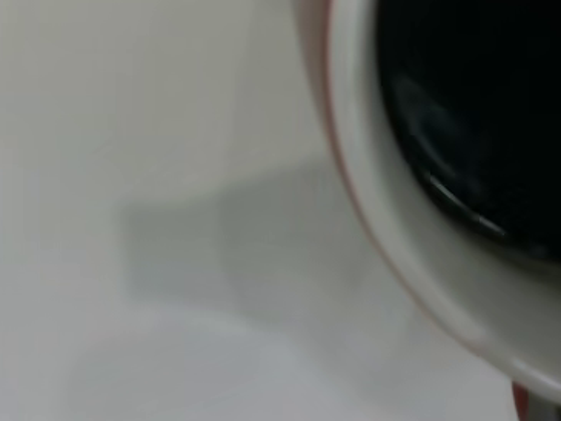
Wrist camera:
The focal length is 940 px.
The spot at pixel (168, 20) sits 7 inches from the camera.
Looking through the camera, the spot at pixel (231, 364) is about 8 inches away.
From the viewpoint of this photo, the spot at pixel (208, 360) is 8 inches away.
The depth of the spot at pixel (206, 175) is 8 inches.
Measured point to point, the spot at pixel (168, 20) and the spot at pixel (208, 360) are 3 inches apart.
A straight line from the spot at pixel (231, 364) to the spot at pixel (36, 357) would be 2 inches long.
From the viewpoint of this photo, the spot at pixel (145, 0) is 7 inches away.
